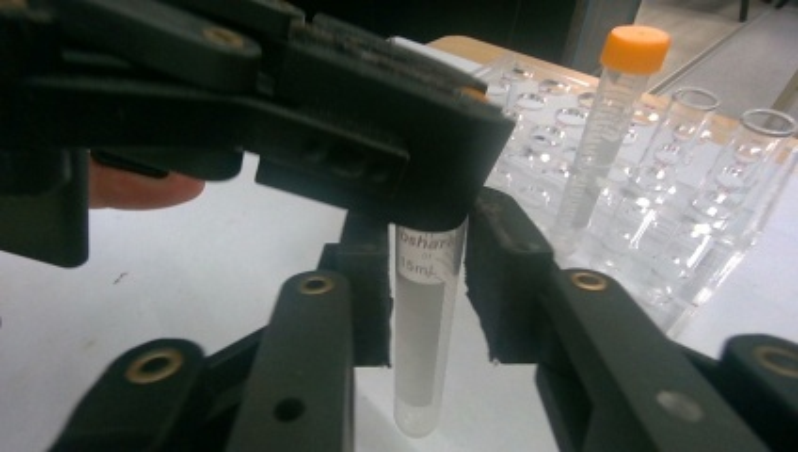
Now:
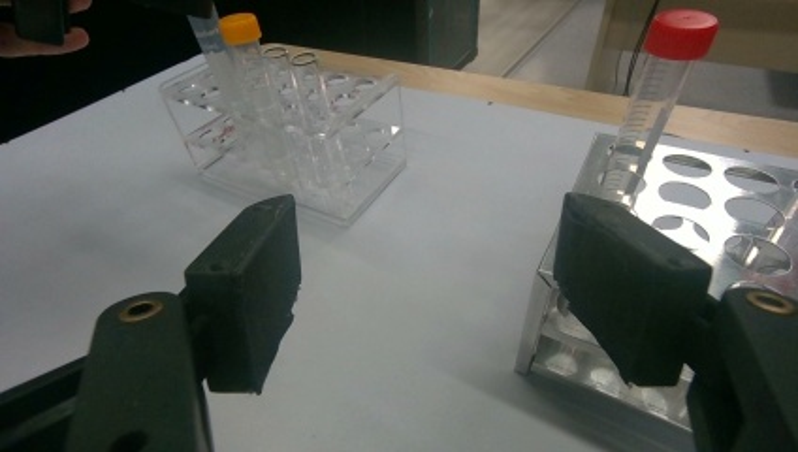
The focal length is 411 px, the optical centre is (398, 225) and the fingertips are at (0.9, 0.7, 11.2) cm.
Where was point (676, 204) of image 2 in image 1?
out of view
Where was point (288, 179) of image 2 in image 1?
[568, 251]
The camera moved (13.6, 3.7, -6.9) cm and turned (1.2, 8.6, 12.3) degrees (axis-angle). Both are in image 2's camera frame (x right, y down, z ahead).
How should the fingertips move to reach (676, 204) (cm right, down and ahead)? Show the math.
Same point in image 1: out of view, so can't triangulate
Estimated depth ≈ 16.1 cm
Right of the camera = (x - centre x) · depth / focal length = (676 - 398) · 16.1 / 411 = 10.9 cm
Down from the camera = (y - centre y) · depth / focal length = (204 - 225) · 16.1 / 411 = -0.8 cm
From the fingertips = (right, down, depth) - fingertips = (10.9, -0.8, 16.1) - (0.9, 0.7, 11.2) = (10.0, -1.5, 4.9) cm
Would the fingertips close on that exact spot? no
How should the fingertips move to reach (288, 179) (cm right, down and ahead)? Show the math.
Same point in image 1: (568, 251)
Lens distortion: small
Corrected for the turn = (568, 251) rotated by (-1.2, -8.6, -12.3) degrees = (502, 229)
Disparity in x = 502 - 288 = 214 px
Pixels from centre = 502 - 398 = 104 px
Depth = (focal length · move right - pixels from centre · move ahead) / disparity = (411 · 13.6 - 104 · (-6.9)) / 214 = (5589.6 - (-717.6)) / 214 = 6307.2 / 214 = 29.5 cm
Right of the camera = (x - centre x) · depth / focal length = (288 - 398) · 29.5 / 411 = -7.9 cm
Down from the camera = (y - centre y) · depth / focal length = (179 - 225) · 29.5 / 411 = -3.3 cm
From the fingertips = (right, down, depth) - fingertips = (-7.9, -3.3, 29.5) - (0.9, 0.7, 11.2) = (-8.8, -4.0, 18.3) cm
Would the fingertips close on that exact spot? no
